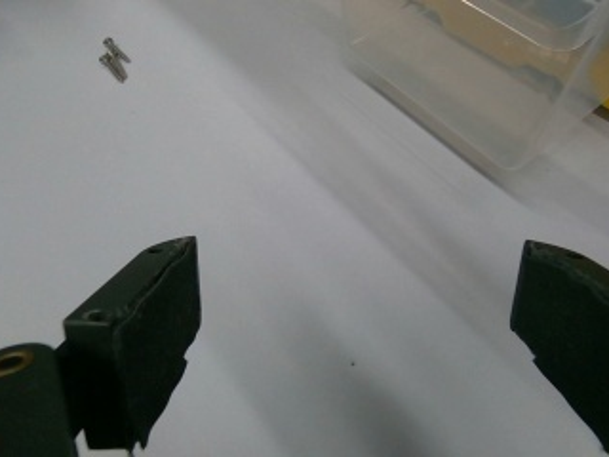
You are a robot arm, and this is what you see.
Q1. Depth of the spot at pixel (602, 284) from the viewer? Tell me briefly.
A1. Around 0.072 metres.

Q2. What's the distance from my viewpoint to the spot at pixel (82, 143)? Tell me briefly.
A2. 0.238 metres.

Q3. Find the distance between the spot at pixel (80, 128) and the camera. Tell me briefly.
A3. Depth: 0.244 metres.

